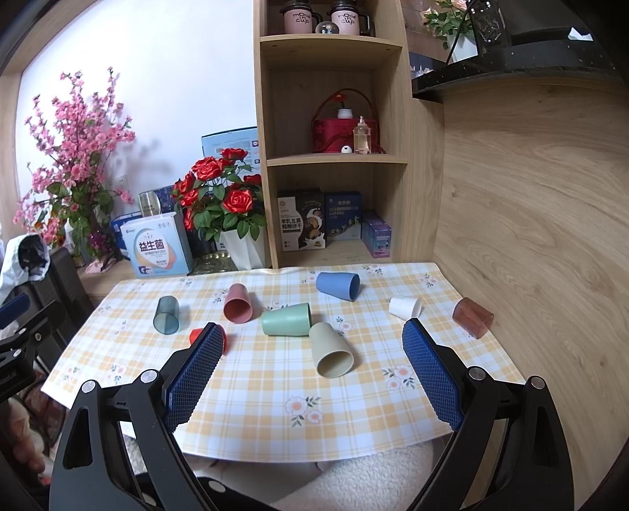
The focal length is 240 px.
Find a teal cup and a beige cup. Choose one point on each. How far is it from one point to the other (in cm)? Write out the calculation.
Teal cup: pixel (291, 322), depth ≈ 50.2 cm
Beige cup: pixel (337, 364), depth ≈ 43.9 cm
Difference in the image plane ≈ 11.7 cm
Depth difference = 50.2 - 43.9 = 6.3 cm
Straight-line distance = sqrt(difference in the image plane^2 + depth difference^2) = sqrt(11.7^2 + 6.3^2) = 13.3 cm
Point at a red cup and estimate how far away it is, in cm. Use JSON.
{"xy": [475, 318], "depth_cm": 46.3}
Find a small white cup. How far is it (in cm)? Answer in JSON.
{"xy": [407, 307], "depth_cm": 52.3}
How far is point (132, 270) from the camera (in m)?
0.918
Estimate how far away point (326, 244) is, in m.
1.027
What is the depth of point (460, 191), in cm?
57.6
